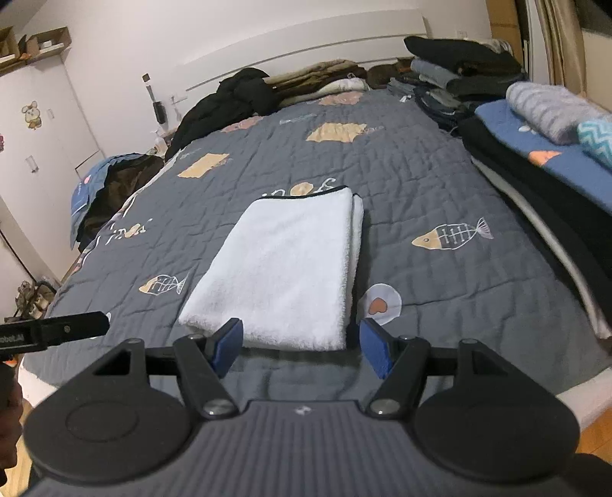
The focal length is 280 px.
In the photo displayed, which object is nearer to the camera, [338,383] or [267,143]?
[338,383]

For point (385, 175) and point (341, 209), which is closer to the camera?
point (341, 209)

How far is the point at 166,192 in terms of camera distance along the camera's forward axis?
3.045ft

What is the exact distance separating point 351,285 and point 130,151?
250.2 cm

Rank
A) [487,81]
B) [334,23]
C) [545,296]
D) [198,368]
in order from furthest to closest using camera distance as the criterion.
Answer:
[334,23] → [487,81] → [545,296] → [198,368]

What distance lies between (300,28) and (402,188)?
156.0 centimetres

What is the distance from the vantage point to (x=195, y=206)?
2.481 ft

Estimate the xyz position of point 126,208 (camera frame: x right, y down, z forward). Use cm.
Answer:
(-70.5, -19.3, 97.2)

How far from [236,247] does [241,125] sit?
3.905 ft

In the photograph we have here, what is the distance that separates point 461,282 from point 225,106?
1565 millimetres

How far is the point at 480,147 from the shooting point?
0.44 m

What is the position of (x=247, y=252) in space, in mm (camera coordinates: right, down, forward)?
(-83, -6, 423)

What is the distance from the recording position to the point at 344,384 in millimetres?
303

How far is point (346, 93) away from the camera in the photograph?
133.5 centimetres

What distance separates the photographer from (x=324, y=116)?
3.645ft

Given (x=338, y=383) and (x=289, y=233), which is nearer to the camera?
(x=338, y=383)

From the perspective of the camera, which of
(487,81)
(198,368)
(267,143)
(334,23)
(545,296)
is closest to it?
(198,368)

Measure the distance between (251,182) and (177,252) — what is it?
30.0 centimetres

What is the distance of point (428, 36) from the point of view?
133.0 centimetres

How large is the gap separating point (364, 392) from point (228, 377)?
174 mm

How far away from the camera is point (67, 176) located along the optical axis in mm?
1670

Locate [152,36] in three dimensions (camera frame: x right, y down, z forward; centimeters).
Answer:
(-112.2, -163.7, 140.7)

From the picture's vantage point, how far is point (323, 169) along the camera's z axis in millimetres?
718
